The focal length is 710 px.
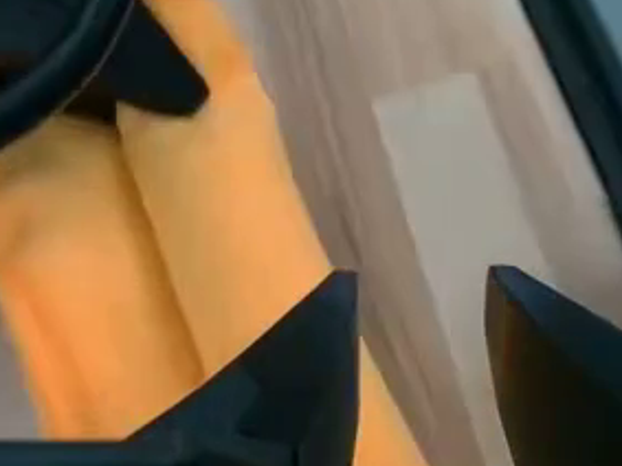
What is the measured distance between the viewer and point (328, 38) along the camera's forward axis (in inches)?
9.08

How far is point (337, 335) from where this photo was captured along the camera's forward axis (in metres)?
0.083

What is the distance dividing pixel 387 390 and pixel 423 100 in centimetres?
8.9

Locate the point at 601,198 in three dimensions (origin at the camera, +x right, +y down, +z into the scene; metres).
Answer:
(0.084, -0.010, 0.202)

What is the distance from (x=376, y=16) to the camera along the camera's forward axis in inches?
9.10

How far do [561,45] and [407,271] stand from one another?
0.089 metres

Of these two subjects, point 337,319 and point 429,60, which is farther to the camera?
point 429,60

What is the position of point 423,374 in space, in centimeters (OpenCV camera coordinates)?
(3.0, 3.8, 19.3)

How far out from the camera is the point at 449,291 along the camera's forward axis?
0.199 metres

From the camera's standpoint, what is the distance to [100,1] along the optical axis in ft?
0.375

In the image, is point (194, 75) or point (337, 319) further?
point (194, 75)

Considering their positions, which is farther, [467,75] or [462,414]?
[467,75]

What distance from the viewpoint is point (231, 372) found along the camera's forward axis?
0.239 feet

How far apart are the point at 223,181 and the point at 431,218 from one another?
64mm

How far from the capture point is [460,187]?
0.684ft

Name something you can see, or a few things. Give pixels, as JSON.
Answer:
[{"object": "roll", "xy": [194, 216]}]

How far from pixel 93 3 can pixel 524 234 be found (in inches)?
5.33

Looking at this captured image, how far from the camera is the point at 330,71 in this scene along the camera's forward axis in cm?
22.7
